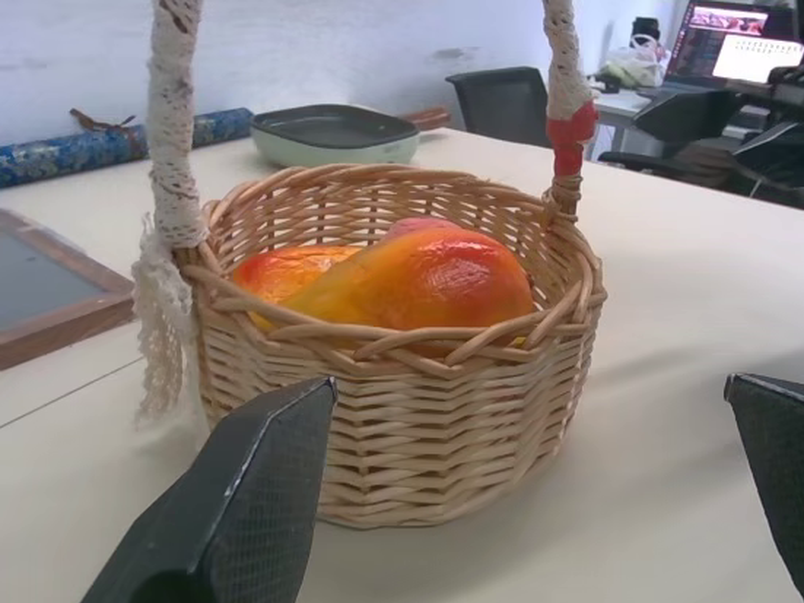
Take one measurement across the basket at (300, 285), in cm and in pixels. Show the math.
True size ≈ 21.5 cm
Endpoints: (137, 305), (589, 250)
Size in pixels = √((589 − 137)² + (305 − 250)²) = 455 px
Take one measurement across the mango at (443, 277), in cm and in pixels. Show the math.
True size ≈ 9.7 cm
Endpoints: (313, 282), (525, 274)
Size in pixels = √((525 − 313)² + (282 − 274)²) = 212 px
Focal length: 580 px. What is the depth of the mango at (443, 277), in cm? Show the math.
Depth = focal length × true size / size in pixels = 580 × 9.7 / 212 = 26.5 cm
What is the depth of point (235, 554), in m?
0.062
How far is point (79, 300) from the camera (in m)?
0.374
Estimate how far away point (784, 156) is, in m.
0.312
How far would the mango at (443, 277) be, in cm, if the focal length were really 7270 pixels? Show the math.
Depth = focal length × true size / size in pixels = 7270 × 9.7 / 212 = 332.6 cm
